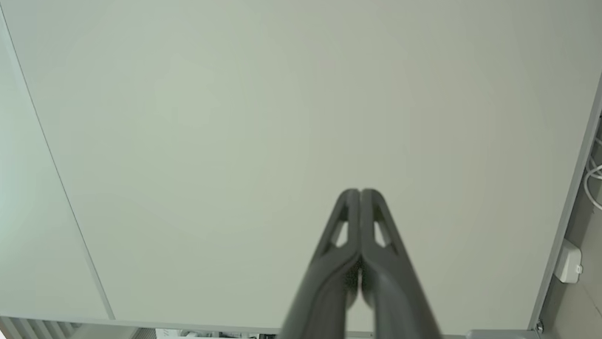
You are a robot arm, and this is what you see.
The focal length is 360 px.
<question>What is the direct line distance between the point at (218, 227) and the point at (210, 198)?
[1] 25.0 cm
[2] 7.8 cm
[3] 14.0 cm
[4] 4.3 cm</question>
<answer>[2]</answer>
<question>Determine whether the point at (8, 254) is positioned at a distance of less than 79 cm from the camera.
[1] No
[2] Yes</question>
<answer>[1]</answer>
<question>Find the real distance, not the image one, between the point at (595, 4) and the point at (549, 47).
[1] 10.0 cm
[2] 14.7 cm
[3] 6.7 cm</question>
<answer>[1]</answer>
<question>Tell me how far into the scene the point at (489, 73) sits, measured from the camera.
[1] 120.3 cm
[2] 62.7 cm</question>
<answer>[2]</answer>
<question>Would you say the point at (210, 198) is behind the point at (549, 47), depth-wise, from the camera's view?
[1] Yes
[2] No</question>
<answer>[1]</answer>
